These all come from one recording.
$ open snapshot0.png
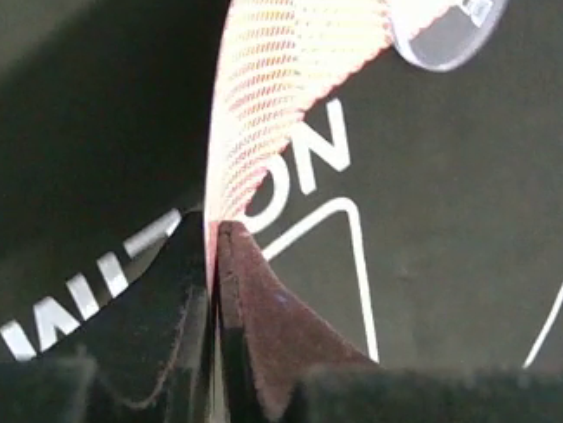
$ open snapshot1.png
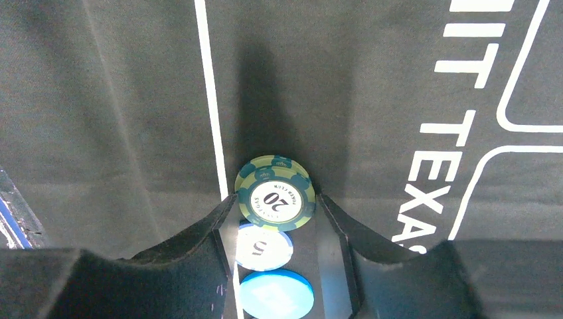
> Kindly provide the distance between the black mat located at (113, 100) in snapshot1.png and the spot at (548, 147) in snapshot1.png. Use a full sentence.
Measured in 3D, the distance from the black mat located at (113, 100) in snapshot1.png to the spot at (548, 147) in snapshot1.png is 7.9 inches.
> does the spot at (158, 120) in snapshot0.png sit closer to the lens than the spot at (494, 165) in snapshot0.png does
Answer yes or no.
Yes.
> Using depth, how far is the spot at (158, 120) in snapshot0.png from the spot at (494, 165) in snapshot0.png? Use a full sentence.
distance from the spot at (158, 120) in snapshot0.png to the spot at (494, 165) in snapshot0.png is roughly 6.0 inches
